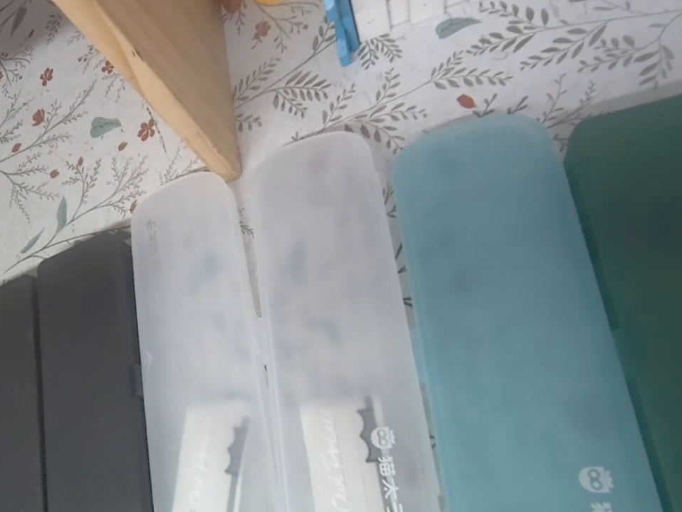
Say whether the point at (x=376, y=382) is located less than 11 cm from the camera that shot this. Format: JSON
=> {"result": false}
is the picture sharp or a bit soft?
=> a bit soft and hazy
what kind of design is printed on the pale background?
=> leafy sprigs and small reddish flowers
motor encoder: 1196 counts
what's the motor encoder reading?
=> the motor encoder reads 1196 counts.
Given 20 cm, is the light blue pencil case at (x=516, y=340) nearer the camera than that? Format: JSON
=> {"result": false}
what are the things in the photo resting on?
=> they're on a flat surface with a light printed covering.
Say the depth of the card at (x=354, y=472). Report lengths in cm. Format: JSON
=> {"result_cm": 25.0}
